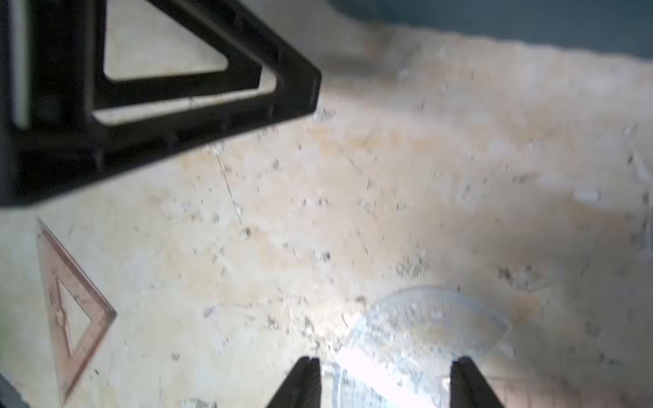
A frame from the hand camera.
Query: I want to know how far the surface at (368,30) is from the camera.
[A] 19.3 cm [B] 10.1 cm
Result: A
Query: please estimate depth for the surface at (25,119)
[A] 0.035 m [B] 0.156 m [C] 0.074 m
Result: C
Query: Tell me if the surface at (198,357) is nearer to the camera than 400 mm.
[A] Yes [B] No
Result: A
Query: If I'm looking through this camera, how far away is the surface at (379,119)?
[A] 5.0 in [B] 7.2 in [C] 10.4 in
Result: B
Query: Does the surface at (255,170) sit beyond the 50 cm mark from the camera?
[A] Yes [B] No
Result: B
